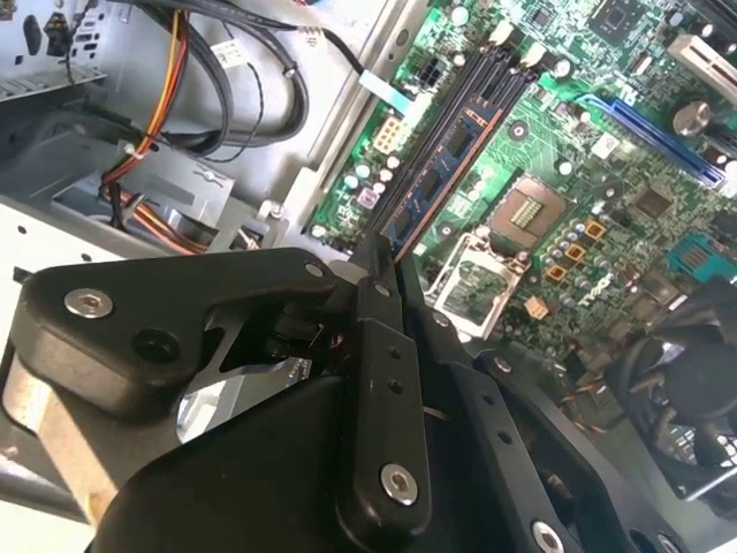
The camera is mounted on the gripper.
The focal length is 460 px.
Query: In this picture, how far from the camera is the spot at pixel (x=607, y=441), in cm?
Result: 30.5
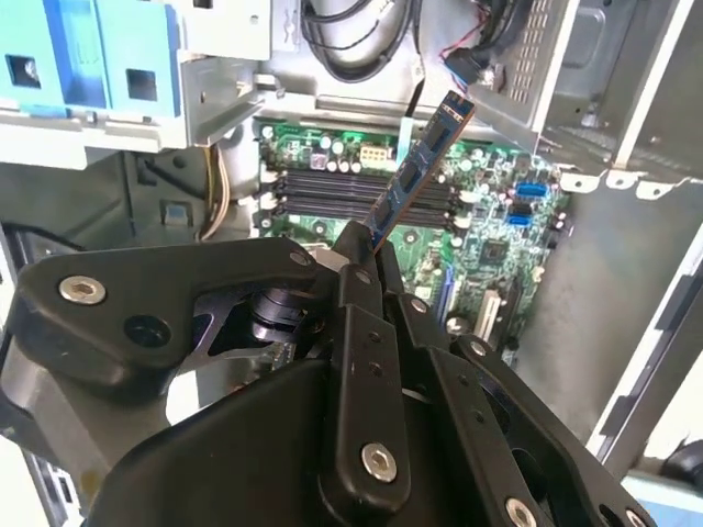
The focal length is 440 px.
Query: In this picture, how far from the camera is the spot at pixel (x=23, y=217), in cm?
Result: 21.1
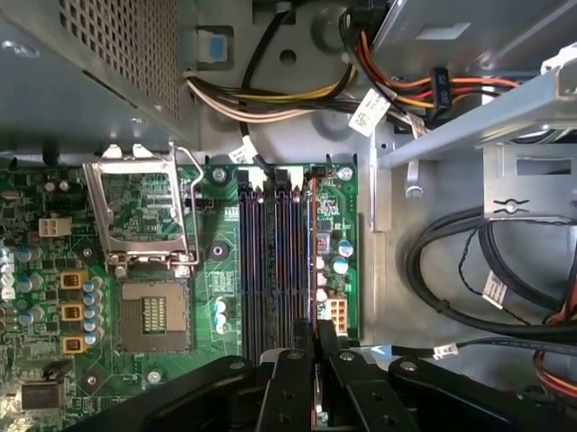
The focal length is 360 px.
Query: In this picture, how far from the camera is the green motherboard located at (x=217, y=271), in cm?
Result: 20.6
